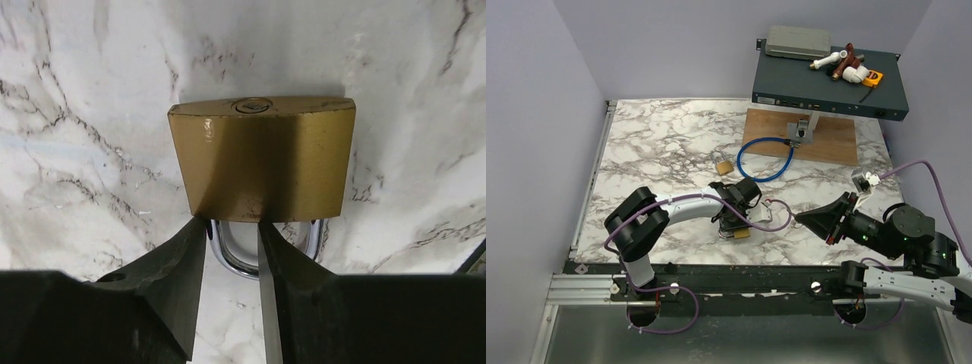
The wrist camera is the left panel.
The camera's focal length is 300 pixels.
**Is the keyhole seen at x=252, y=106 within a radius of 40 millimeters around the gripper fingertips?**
No.

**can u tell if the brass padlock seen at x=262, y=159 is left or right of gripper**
right

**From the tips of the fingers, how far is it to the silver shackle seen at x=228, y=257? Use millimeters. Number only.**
24

